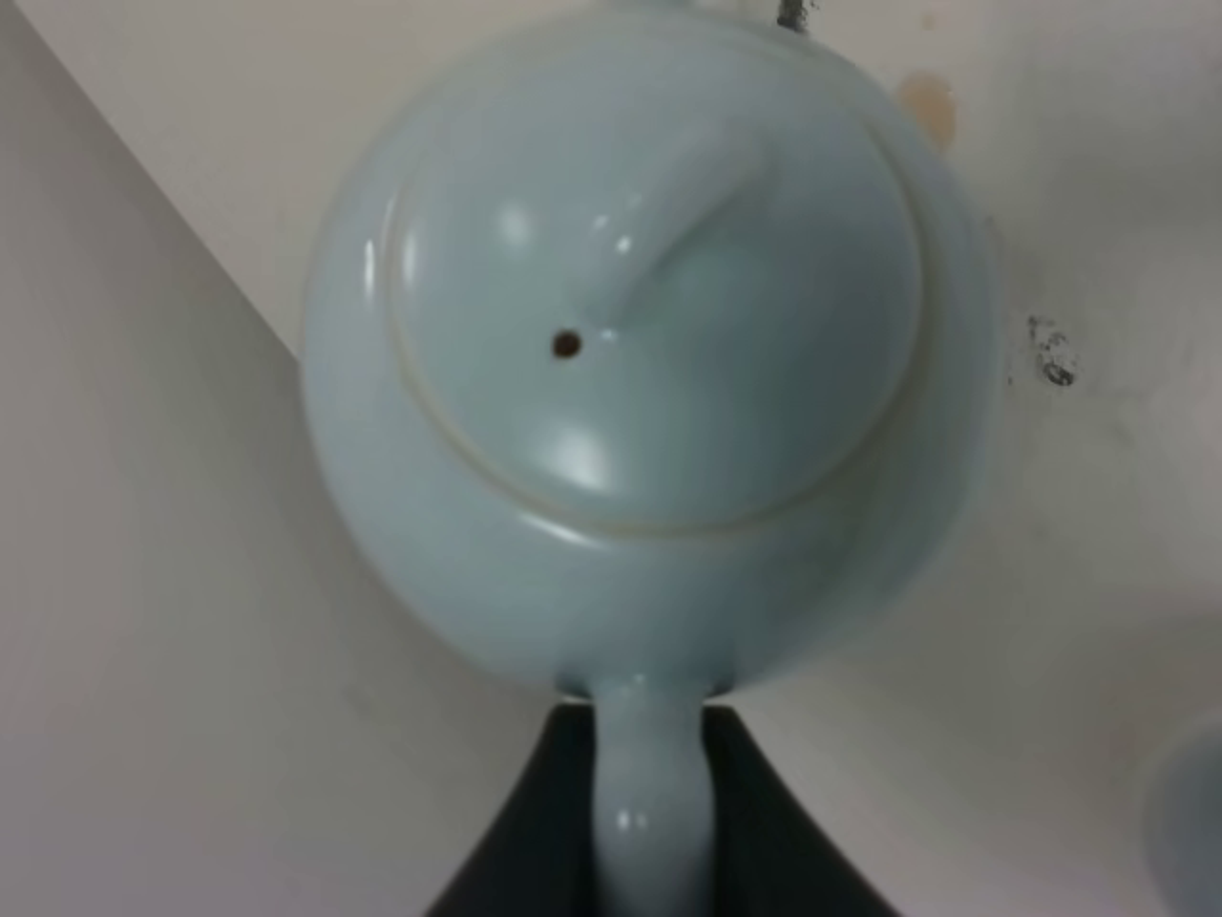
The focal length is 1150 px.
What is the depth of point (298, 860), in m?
0.351
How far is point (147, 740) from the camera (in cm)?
34.3
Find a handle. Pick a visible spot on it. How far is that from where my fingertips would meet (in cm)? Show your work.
Where the fingertips would meet: at (654, 749), depth ≈ 12.4 cm
Handle: at (652, 839), depth ≈ 9.3 cm
Ahead = object depth − fingertip depth = 9.3 − 12.4 = -3.1 cm
Right of the fingertips ≈ -0.1 cm
Down from the fingertips ≈ 0.0 cm
Total distance = √(ahead² + right² + down²) = √((-3.1)² + (-0.1)² + 0.0²) = 3.1 cm
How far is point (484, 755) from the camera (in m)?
0.383
